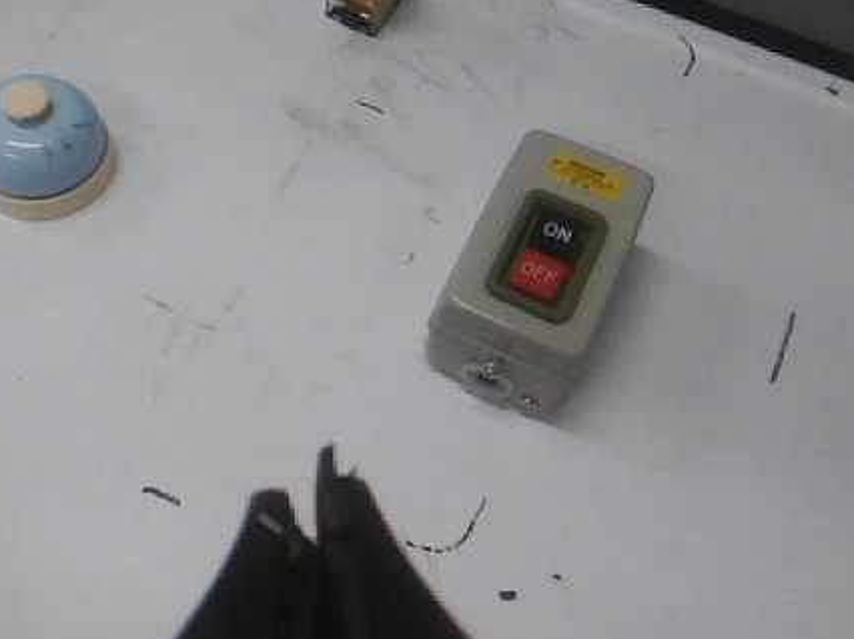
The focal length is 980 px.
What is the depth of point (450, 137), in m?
0.461
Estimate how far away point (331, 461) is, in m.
0.373
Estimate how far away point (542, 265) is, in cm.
36.1
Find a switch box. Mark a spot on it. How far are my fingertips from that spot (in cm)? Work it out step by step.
Where the fingertips would meet: pixel (320, 563), depth ≈ 11.7 cm
Switch box: pixel (522, 305), depth ≈ 35.2 cm
Ahead = object depth - fingertip depth = 35.2 - 11.7 = 23.5 cm
Right of the fingertips ≈ 7.8 cm
Down from the fingertips ≈ -2.8 cm
Distance = √(ahead² + right² + down²) = √(23.5² + 7.8² + (-2.8)²) = 24.9 cm
